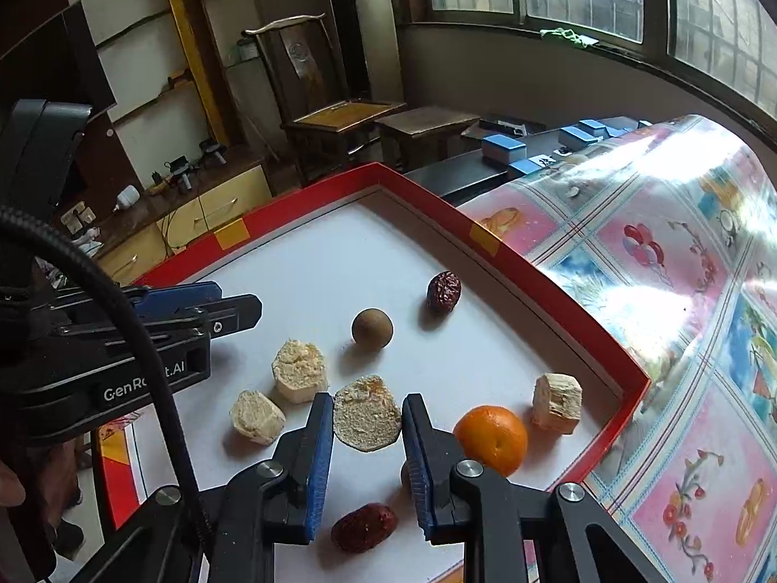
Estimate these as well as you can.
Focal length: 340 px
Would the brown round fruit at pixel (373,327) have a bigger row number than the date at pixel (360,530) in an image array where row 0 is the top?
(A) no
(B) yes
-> A
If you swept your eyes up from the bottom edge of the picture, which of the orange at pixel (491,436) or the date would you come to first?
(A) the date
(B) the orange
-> A
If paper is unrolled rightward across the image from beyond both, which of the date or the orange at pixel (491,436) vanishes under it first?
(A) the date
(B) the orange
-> A
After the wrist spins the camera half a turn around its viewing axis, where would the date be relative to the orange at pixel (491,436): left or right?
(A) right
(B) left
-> A
